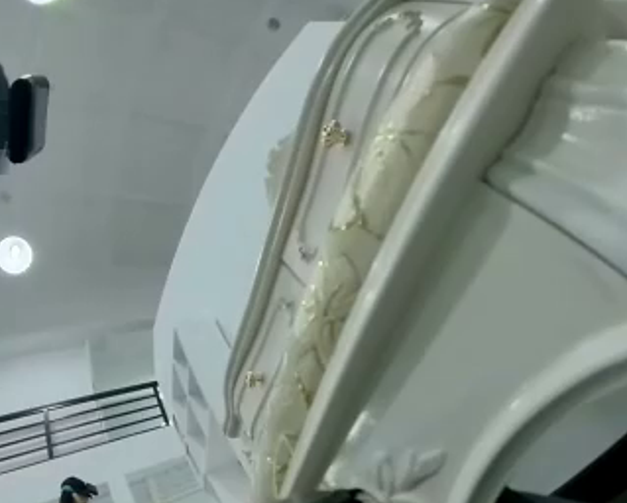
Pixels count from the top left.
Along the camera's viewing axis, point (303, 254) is 45 cm out.
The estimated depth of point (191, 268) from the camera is 234 cm.
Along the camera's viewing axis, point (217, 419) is 144 cm out.
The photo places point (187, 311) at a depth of 238 cm.
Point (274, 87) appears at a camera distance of 156 cm.
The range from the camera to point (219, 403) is 137 cm.
